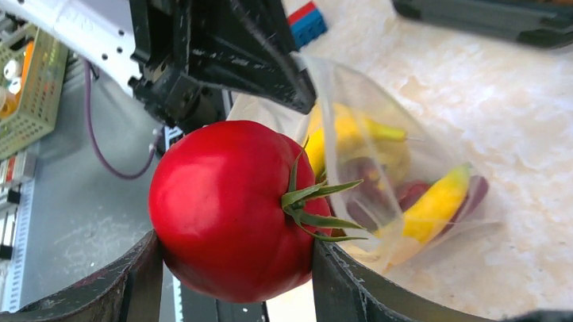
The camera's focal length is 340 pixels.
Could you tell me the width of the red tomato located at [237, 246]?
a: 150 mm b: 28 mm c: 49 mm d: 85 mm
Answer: c
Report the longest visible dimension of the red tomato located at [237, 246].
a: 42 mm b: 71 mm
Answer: b
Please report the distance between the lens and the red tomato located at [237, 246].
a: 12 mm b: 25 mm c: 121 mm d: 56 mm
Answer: c
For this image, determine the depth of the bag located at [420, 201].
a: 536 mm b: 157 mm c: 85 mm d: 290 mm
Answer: d
